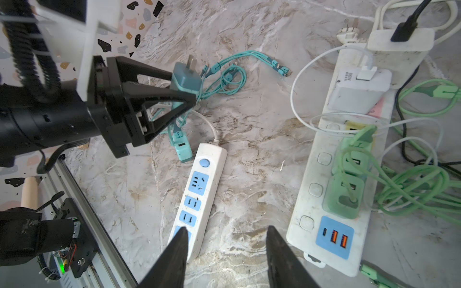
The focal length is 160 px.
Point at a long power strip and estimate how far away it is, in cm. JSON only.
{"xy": [194, 210], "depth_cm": 27.2}
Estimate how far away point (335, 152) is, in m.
0.22
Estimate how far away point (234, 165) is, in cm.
30.1
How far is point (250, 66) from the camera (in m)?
0.36
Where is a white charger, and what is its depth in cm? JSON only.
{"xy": [356, 94], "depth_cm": 19.2}
